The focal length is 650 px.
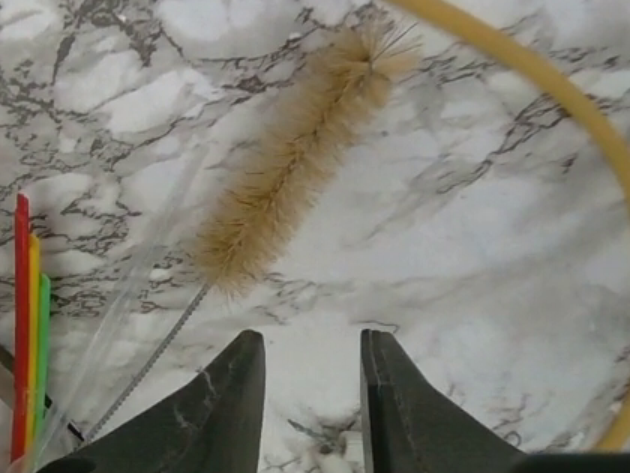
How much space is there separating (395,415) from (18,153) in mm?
153

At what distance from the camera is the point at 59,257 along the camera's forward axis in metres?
0.208

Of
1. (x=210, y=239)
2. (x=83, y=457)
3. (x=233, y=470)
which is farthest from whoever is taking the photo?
(x=210, y=239)

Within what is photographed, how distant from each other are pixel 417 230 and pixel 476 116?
1.68 inches

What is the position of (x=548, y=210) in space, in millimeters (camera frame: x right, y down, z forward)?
(83, -9, 228)

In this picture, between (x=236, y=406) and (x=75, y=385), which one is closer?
(x=236, y=406)

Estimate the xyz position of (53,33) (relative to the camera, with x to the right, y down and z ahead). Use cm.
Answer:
(-7.4, -5.7, 18.9)

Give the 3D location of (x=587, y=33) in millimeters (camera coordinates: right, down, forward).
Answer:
(89, -66, 210)

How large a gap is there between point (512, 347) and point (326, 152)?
10.5cm

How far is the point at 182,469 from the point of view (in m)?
0.073

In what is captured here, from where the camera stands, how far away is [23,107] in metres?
0.194

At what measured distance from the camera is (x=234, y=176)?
20.8 centimetres

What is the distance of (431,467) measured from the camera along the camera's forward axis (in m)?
0.070

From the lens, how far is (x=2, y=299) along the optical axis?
21.0cm

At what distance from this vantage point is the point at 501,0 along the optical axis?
8.01 inches

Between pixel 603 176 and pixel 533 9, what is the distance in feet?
0.212

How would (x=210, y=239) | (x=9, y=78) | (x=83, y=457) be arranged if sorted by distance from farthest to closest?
(x=210, y=239), (x=9, y=78), (x=83, y=457)

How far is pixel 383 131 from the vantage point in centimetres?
21.1

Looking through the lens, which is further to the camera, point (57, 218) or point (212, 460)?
point (57, 218)

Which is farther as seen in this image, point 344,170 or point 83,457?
point 344,170

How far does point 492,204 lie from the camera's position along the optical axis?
0.224 metres

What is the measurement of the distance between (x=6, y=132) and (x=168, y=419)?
136mm

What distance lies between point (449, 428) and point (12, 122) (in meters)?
0.163
